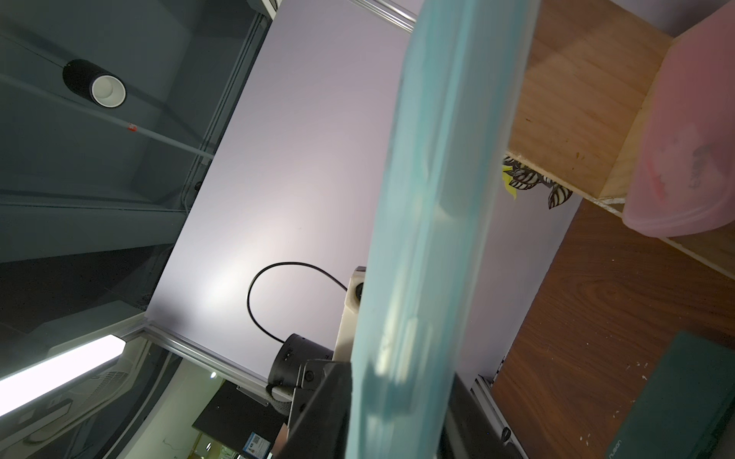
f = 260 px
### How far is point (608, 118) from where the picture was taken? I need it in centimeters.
30.0 centimeters

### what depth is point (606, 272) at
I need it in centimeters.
50.6 centimeters

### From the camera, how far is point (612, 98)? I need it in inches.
11.8 inches

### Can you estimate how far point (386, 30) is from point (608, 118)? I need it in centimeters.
58.5 centimeters

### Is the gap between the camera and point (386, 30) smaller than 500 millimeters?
nope

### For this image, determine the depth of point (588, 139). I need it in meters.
0.303 meters

